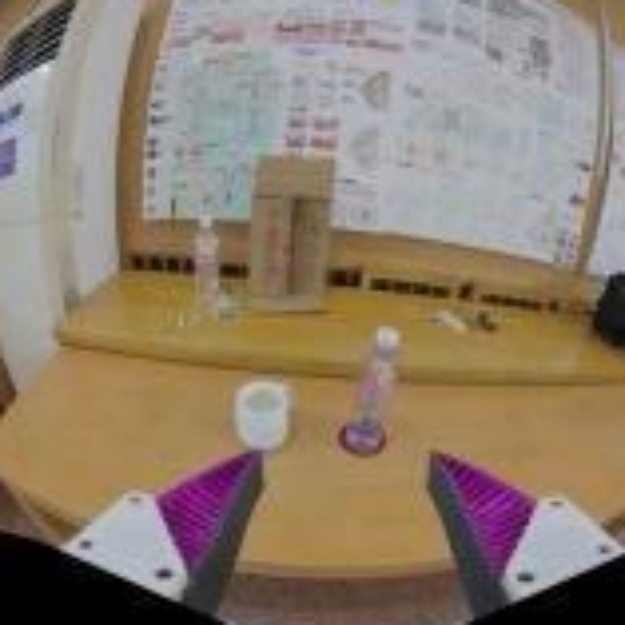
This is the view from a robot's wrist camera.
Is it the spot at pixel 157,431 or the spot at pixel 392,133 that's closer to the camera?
the spot at pixel 157,431
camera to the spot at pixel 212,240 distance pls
93.4cm
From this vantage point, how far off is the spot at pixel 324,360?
76.4cm
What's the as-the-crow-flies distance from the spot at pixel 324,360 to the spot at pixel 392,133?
73.8cm
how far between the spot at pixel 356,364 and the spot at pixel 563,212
102.5cm
